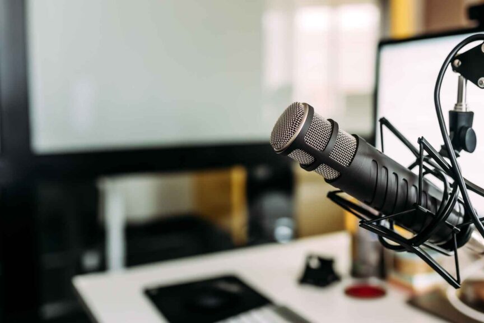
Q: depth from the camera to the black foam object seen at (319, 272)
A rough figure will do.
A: about 100 centimeters
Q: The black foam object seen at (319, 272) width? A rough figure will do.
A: about 5 centimeters
